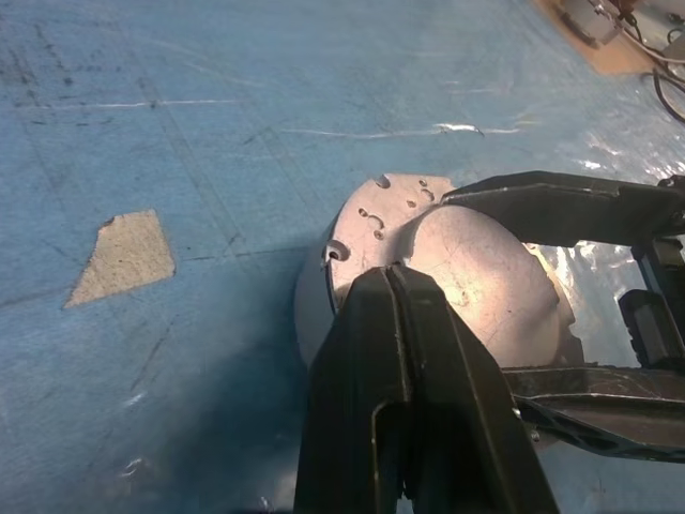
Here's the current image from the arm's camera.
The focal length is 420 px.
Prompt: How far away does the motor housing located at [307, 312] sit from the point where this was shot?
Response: 0.125 m

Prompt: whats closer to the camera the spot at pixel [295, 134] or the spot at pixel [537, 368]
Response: the spot at pixel [537, 368]

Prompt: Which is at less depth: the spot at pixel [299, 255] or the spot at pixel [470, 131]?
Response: the spot at pixel [299, 255]

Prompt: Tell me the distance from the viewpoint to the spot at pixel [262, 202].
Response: 0.157 m

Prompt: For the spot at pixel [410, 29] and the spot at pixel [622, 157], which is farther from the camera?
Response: the spot at pixel [622, 157]

